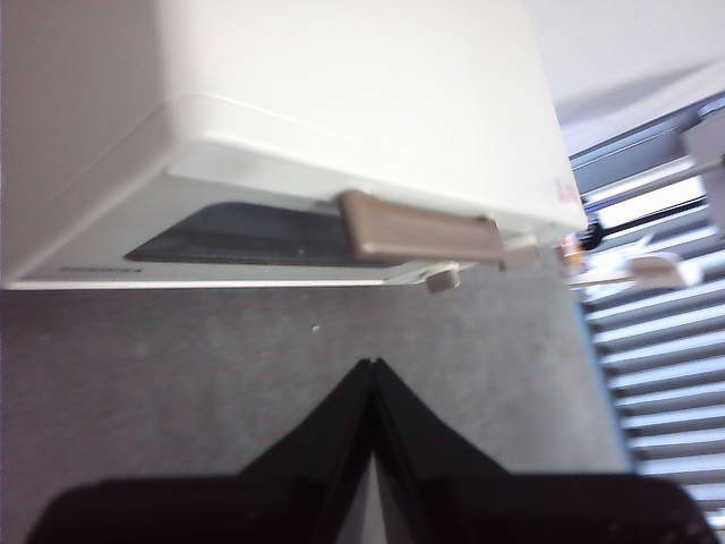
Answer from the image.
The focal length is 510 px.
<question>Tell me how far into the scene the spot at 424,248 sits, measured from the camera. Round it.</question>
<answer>9 inches</answer>
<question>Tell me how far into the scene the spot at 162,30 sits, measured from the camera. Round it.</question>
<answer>6 inches</answer>
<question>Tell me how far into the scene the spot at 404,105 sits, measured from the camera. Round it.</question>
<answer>9 inches</answer>
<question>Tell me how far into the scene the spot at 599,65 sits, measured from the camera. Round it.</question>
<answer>39 inches</answer>
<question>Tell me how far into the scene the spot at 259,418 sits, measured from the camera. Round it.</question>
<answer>15 inches</answer>
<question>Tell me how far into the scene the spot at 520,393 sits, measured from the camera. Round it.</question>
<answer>27 inches</answer>
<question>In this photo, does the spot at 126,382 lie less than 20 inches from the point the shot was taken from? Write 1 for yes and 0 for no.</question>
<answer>1</answer>
